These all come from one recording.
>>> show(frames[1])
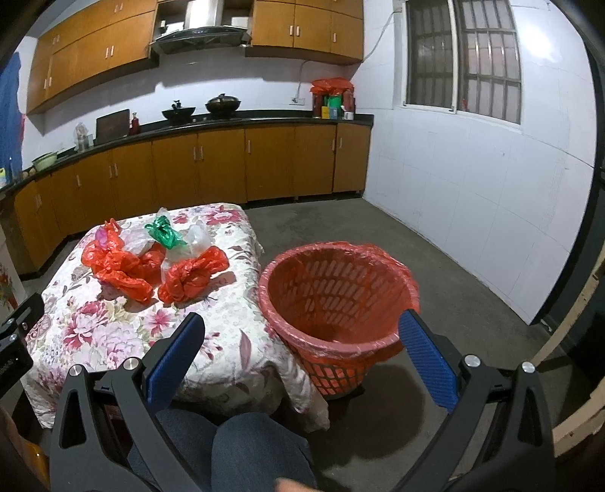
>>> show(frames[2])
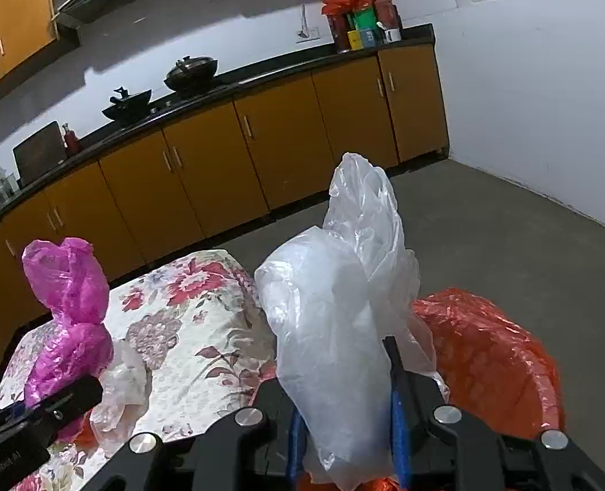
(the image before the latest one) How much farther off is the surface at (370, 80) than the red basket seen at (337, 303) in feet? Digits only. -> 4.0
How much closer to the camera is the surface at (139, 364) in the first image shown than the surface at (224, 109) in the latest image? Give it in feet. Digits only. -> 5.1
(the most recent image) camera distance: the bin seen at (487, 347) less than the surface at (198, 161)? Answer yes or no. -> Yes.
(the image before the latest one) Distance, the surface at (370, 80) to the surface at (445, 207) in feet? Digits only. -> 4.7
